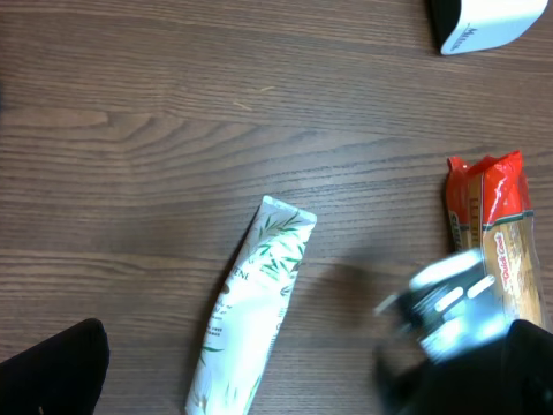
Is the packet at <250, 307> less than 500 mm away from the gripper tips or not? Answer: yes
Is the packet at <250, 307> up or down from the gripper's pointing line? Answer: down
